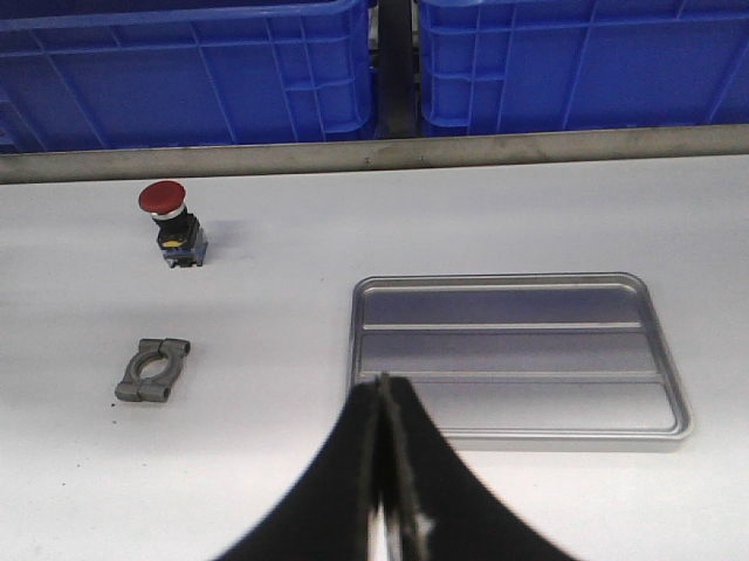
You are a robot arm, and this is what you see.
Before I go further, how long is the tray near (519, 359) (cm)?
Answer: It measures roughly 23 centimeters.
